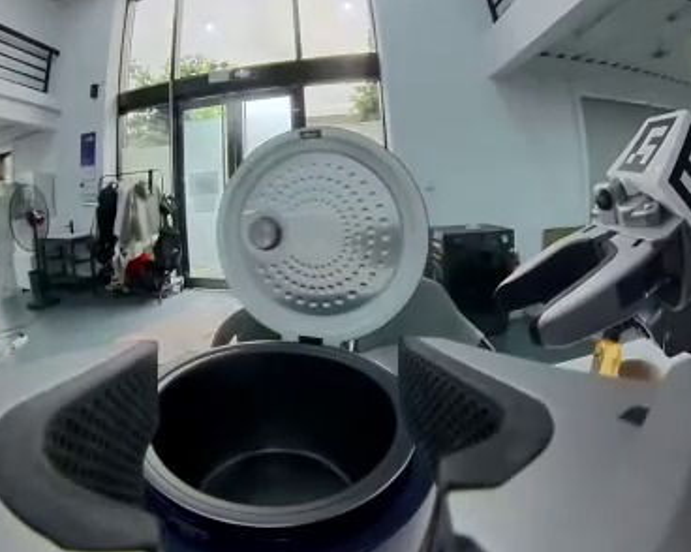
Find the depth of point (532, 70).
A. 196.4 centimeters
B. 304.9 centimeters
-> B
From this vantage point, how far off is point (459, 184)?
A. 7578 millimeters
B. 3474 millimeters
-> B
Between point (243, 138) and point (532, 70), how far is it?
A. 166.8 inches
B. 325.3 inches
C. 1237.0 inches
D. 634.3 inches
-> A
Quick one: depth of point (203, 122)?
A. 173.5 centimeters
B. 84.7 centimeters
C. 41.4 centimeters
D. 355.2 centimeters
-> D
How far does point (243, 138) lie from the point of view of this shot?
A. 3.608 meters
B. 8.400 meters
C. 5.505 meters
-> A
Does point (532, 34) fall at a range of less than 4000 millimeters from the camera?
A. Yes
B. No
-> A
